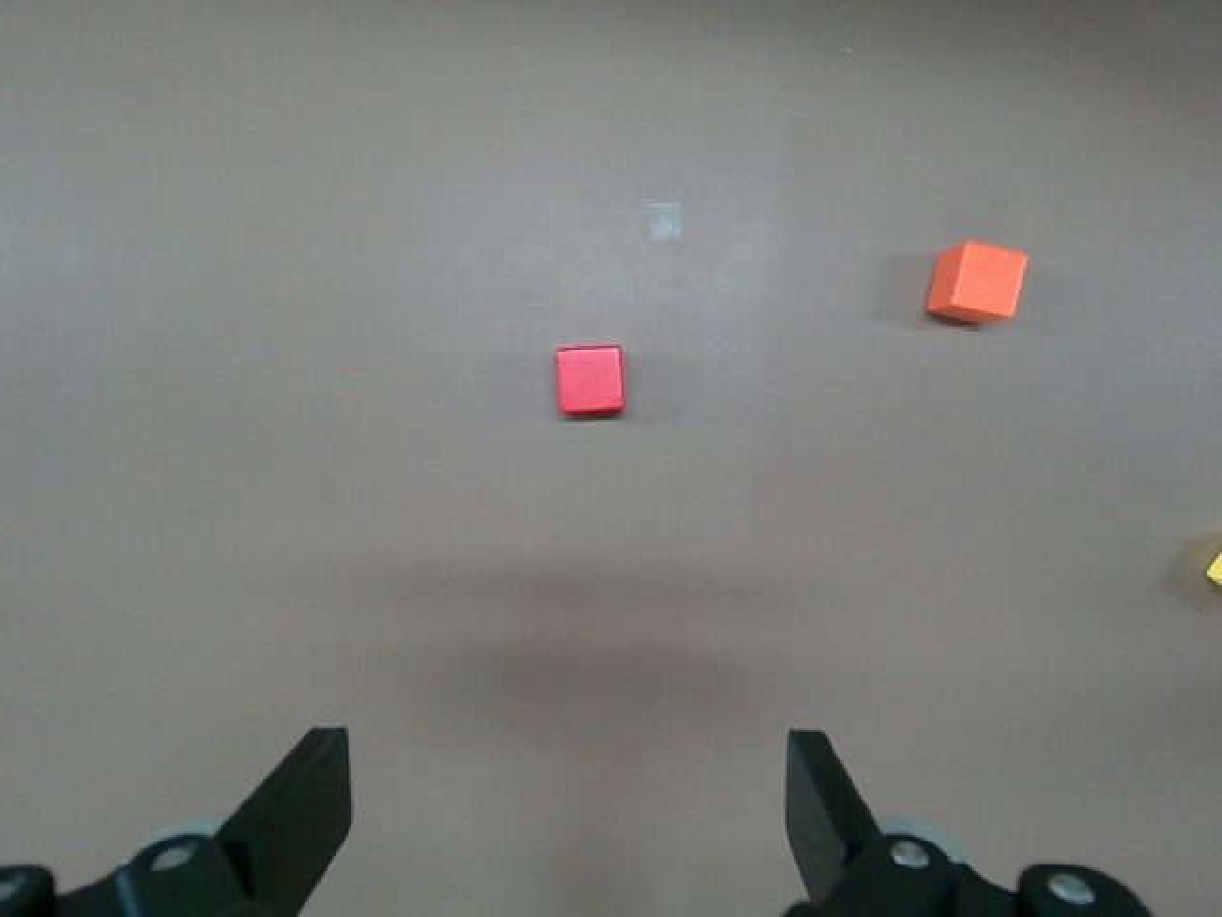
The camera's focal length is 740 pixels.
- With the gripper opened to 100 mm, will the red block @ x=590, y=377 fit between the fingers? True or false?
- true
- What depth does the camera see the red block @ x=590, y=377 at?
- approx. 55.8 cm
